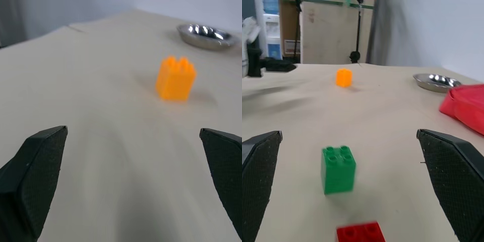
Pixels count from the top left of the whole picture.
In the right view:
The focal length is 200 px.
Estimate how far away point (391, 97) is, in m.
0.496
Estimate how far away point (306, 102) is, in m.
0.424
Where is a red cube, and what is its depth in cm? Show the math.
Location: (361, 234)
Edge pixels: (336, 231), (381, 231)
Size in the image = 381 - 336 = 45 px
Physical size ≈ 3.3 cm
Distance from the camera = focal length × physical size / size in the image = 200 × 3.3 / 45 = 14.7 cm
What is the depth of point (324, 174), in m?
0.213
